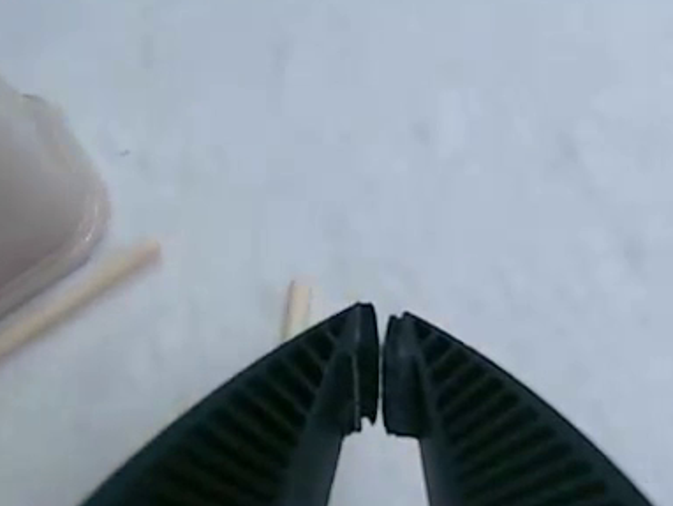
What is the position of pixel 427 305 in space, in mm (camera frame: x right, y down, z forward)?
(25, 15, 223)

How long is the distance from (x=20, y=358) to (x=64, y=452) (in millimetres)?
35

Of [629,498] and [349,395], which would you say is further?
[349,395]

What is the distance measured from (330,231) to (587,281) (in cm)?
7.6

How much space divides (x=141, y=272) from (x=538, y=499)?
0.185 m

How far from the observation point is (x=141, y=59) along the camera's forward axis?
289 mm

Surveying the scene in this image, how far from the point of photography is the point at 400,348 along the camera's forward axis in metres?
0.129

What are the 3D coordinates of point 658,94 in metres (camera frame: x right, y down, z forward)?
(0.094, -0.046, 0.227)

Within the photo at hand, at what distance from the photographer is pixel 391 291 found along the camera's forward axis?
228 millimetres

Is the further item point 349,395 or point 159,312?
point 159,312

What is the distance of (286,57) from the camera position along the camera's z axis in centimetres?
27.1

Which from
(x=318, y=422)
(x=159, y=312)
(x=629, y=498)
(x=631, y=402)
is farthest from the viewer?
(x=159, y=312)

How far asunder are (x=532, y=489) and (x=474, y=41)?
0.187 meters

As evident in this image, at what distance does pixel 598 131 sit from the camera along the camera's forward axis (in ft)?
0.747

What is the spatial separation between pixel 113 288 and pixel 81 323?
1.4cm

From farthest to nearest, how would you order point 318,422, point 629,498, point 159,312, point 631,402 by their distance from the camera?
1. point 159,312
2. point 631,402
3. point 318,422
4. point 629,498

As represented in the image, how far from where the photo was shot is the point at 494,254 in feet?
0.731

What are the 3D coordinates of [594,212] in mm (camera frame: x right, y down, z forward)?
(72, -11, 219)

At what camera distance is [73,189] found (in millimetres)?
254

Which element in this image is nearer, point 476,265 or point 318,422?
point 318,422

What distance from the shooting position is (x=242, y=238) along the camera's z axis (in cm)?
24.9

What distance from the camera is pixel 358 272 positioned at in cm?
23.3

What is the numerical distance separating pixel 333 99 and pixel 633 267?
10.8cm
